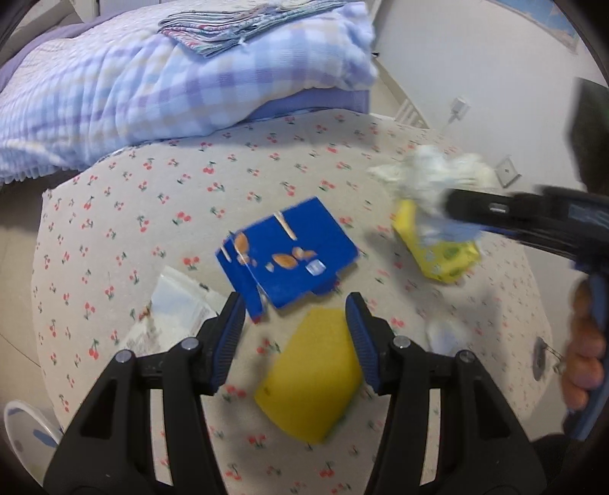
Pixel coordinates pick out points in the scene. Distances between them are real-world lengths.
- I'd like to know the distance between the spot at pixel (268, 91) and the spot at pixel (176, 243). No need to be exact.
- I get 18 cm.
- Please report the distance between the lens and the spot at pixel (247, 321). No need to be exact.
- Roughly 17 cm.
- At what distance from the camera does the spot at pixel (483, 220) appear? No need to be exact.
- Estimated at 10 cm.
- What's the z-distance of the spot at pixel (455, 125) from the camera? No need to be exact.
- Estimated at 78 cm.
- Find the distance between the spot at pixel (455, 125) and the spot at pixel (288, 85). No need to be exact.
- It's about 99 cm.
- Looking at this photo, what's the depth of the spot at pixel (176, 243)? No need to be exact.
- Looks like 19 cm.
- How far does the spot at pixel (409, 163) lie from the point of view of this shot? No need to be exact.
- Somewhere near 14 cm.
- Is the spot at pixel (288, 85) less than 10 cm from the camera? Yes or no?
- no
